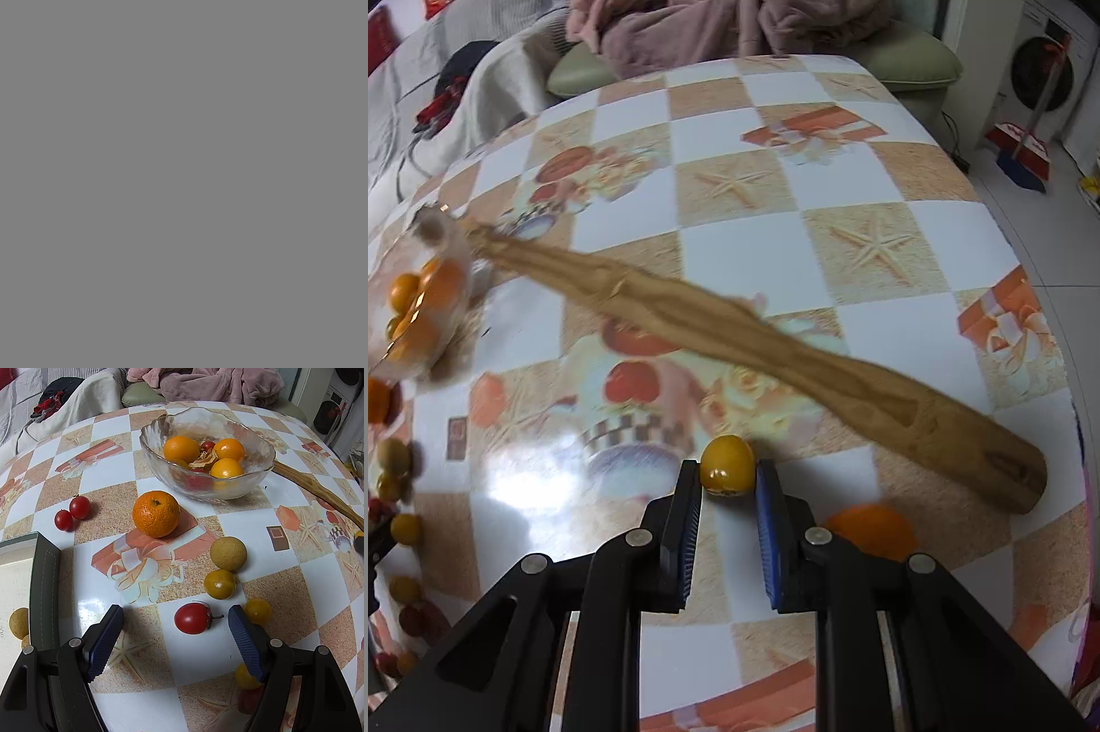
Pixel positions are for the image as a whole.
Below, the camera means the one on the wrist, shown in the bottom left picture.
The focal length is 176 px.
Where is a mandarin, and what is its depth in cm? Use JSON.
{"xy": [155, 513], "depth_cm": 11.9}
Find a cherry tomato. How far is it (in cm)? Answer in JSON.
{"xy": [191, 618], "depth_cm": 10.3}
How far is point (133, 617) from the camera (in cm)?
12.0
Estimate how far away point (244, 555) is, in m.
0.116
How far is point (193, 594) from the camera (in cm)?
12.6
